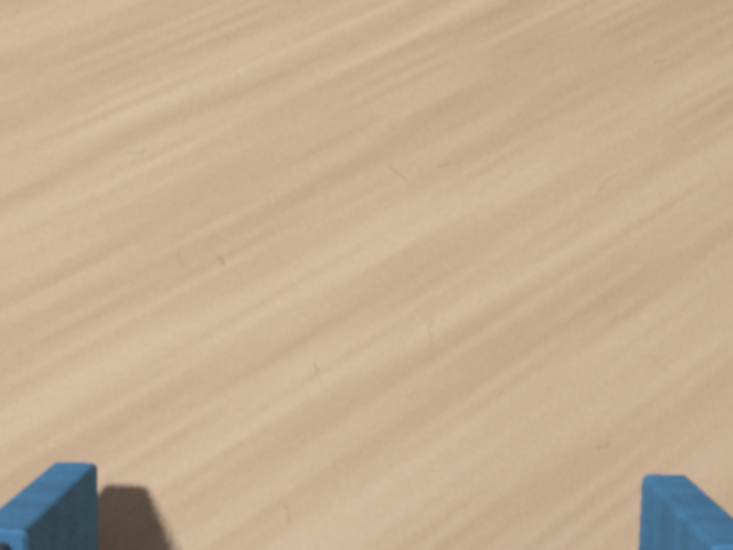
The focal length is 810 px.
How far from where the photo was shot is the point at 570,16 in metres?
0.203

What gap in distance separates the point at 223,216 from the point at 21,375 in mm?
48

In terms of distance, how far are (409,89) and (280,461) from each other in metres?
0.090

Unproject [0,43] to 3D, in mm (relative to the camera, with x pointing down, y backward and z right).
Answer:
(-51, -178, -81)

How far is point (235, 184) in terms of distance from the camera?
168 millimetres

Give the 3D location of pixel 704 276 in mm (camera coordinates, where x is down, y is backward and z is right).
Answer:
(0, -171, 71)

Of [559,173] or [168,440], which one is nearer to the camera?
[168,440]

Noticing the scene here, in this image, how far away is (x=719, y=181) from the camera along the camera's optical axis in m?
0.184

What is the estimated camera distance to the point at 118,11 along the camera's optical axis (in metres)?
0.186

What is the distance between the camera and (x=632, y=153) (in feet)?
0.606

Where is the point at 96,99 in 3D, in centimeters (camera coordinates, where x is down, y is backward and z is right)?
(-3.8, -17.4, -5.8)

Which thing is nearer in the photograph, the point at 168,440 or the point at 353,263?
the point at 168,440

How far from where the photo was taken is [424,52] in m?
0.192

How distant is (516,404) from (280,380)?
0.044 meters

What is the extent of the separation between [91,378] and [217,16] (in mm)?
91

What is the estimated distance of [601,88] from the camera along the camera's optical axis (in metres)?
0.193

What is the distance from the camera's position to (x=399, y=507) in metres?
0.141

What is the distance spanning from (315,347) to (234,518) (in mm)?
34

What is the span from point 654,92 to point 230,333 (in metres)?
0.117

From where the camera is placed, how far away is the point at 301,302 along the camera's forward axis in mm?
157
